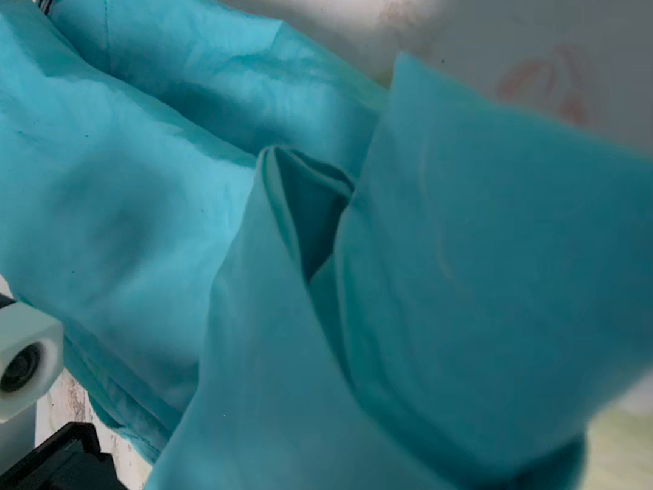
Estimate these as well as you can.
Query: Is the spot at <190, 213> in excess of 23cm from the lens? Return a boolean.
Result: False
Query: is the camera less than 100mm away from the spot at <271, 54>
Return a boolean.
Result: False
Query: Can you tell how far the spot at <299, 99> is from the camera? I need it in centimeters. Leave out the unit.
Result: 16.2
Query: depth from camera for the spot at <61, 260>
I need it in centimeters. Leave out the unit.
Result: 21.8
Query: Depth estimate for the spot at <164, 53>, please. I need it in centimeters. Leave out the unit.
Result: 20.2
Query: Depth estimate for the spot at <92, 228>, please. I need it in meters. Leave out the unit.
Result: 0.205
